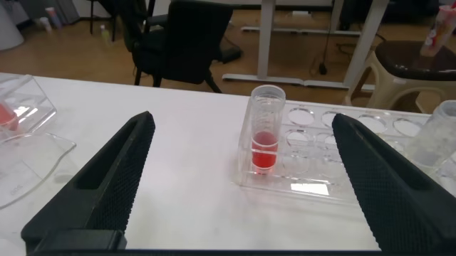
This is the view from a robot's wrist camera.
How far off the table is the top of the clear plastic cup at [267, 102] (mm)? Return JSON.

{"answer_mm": 122}

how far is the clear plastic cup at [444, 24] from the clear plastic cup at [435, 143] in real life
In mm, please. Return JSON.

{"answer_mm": 1022}

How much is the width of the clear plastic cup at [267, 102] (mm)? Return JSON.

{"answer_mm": 26}

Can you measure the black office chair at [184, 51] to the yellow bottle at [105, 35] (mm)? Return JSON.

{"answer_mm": 1632}

